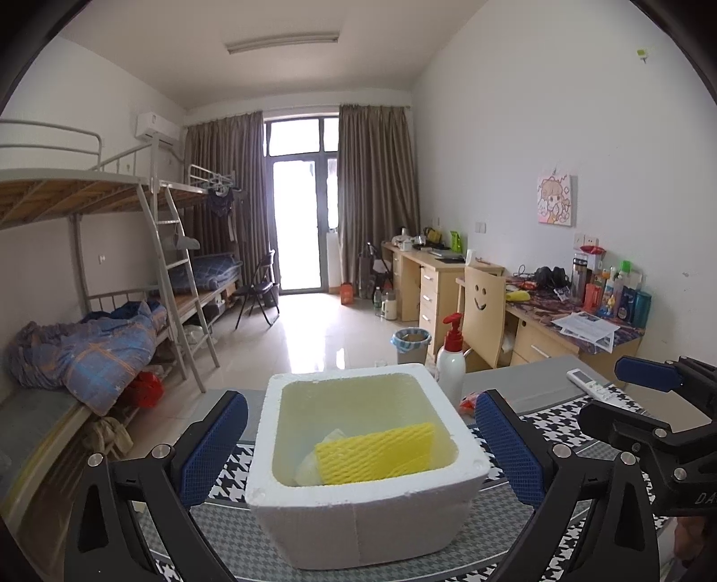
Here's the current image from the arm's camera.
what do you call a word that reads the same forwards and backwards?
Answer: a palindrome
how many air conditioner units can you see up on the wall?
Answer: there's one air conditioner on the wall.
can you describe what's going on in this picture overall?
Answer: it looks like a dorm-style room with metal bunk beds on the left and wooden desks along the right wall. in front, an open white foam box with something yellow inside sits on a patterned tablecloth, with gripper jaws on either side. a bright glass door with brown curtains is at the far end.
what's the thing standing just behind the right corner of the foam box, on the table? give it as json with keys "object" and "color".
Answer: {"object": "pump bottle", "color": "white with a red pump top"}
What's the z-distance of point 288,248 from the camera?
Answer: 385 centimetres
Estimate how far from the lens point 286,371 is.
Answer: 201 centimetres
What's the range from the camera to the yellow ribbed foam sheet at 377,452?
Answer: 22 centimetres
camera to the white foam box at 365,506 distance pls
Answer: 15 centimetres
